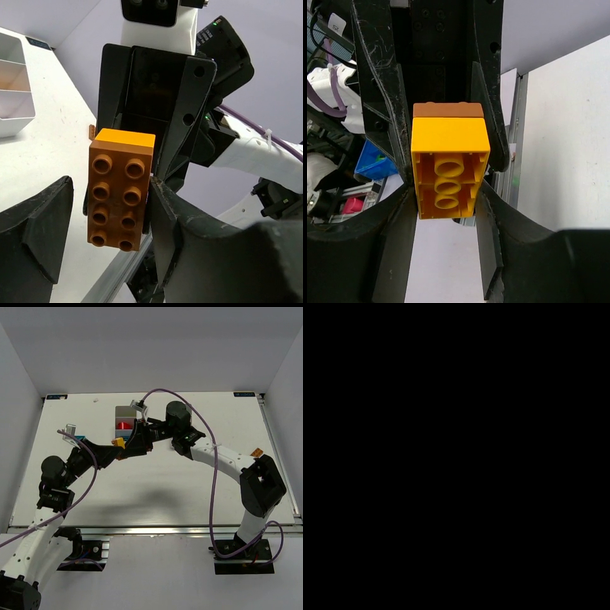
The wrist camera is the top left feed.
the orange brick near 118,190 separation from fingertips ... 2.1 cm
